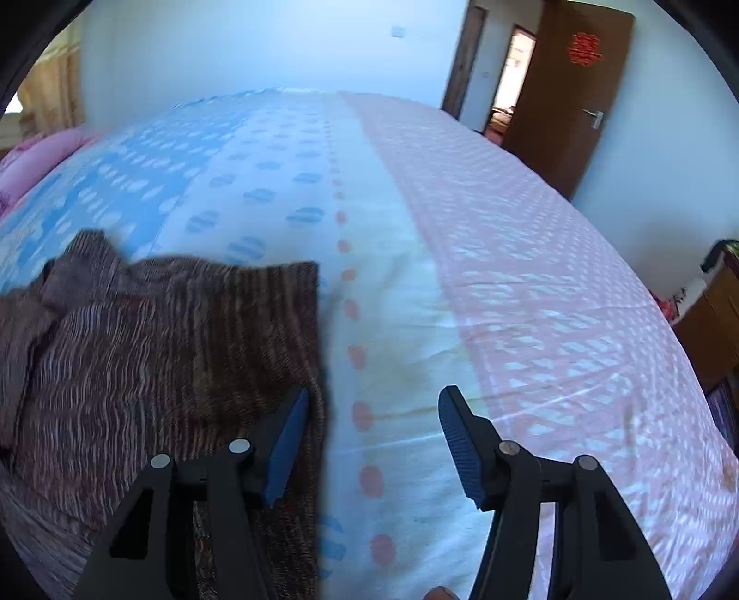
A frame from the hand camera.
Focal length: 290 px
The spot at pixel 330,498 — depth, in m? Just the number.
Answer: 0.099
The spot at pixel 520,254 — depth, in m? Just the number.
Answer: 0.235
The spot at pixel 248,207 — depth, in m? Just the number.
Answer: 0.213
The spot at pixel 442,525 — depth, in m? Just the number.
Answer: 0.097
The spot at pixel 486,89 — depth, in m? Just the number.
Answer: 2.588
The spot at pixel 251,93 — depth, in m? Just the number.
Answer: 0.730
